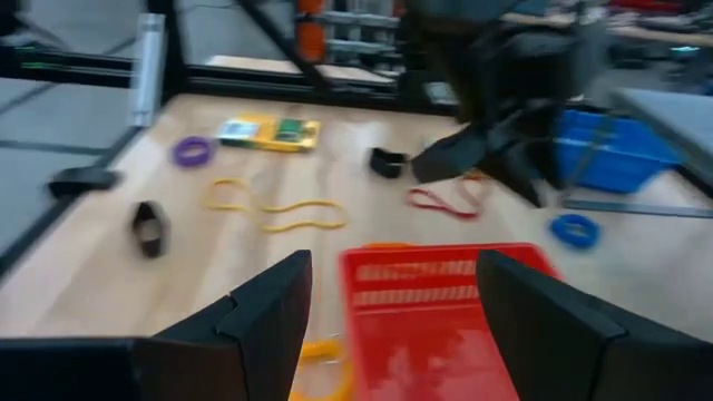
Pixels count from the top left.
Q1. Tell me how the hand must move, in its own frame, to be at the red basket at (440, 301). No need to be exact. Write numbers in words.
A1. right five centimetres, down twelve centimetres and forward fourteen centimetres

